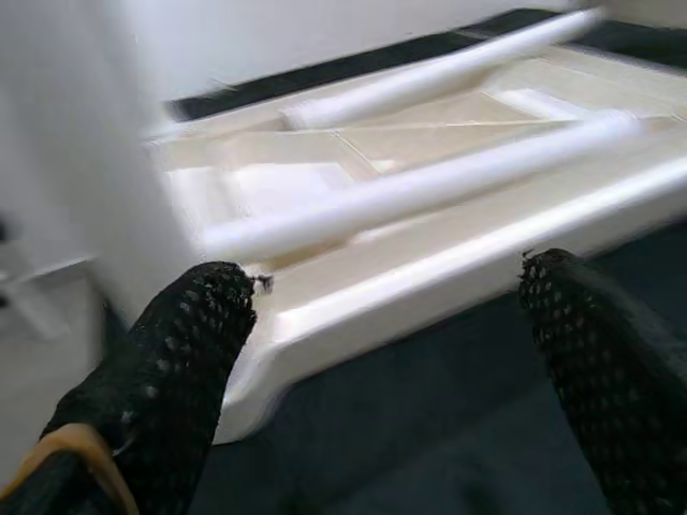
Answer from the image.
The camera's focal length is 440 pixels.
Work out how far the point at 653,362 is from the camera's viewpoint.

about 6.2 cm

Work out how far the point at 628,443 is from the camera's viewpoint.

about 6.5 cm

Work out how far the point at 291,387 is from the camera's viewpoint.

about 23.2 cm

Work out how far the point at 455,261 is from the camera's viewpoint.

about 24.8 cm

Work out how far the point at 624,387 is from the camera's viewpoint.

about 6.6 cm

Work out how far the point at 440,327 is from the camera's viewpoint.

about 24.9 cm

